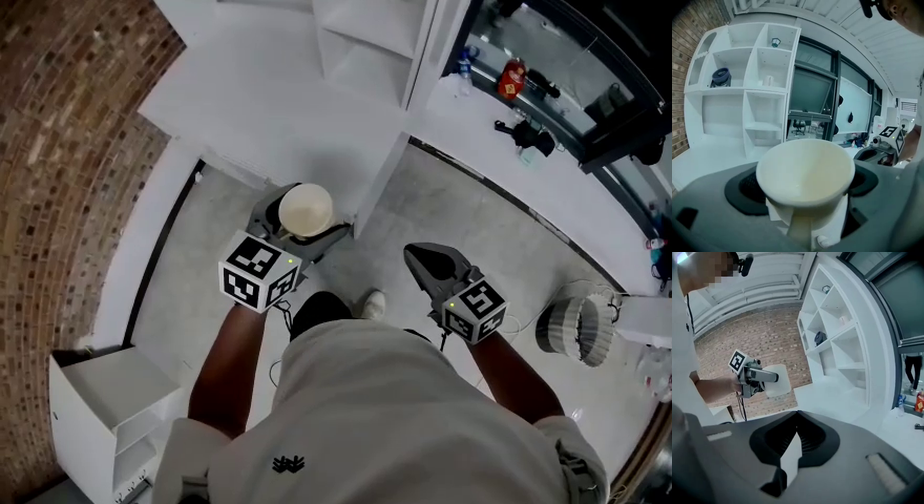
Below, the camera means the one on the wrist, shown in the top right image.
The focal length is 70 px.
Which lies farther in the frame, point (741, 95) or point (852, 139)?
point (852, 139)

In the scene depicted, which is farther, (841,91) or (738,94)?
(841,91)

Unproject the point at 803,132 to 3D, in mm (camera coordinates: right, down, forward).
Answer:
(96, 115, 1373)

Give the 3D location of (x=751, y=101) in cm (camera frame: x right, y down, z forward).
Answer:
(-36.7, -19.0, 52.0)

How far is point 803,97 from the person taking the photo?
118.2 centimetres

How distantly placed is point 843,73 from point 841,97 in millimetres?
657

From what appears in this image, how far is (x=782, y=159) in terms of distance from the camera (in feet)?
0.325

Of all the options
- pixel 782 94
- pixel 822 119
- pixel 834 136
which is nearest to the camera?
pixel 782 94

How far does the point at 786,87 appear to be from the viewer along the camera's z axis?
46.5 centimetres

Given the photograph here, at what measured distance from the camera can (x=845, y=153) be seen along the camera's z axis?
8.1 centimetres

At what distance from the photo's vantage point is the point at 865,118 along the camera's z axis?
5.688 ft

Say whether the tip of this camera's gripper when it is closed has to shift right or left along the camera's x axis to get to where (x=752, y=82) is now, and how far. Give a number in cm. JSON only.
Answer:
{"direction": "left", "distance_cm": 37.0}

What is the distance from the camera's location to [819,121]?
139.3 centimetres

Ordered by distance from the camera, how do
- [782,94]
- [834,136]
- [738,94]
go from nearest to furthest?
[782,94]
[738,94]
[834,136]

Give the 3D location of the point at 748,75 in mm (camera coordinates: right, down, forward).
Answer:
(-334, -337, 395)

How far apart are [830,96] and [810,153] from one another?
145.5 cm

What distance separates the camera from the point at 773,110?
29.46 inches

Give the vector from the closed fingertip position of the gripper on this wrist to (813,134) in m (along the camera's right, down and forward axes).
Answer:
(0.282, 0.110, 1.334)

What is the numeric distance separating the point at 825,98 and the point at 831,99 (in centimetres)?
12.0

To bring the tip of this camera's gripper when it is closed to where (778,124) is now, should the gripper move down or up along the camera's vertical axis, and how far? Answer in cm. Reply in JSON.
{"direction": "up", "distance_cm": 6.8}

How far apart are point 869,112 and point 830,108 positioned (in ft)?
5.431

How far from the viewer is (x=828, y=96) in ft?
4.219

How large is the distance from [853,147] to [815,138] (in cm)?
114.2

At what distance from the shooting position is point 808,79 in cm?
113.1

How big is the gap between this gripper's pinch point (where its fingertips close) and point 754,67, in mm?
696

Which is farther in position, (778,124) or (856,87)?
(856,87)

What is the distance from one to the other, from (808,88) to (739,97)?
1001 mm
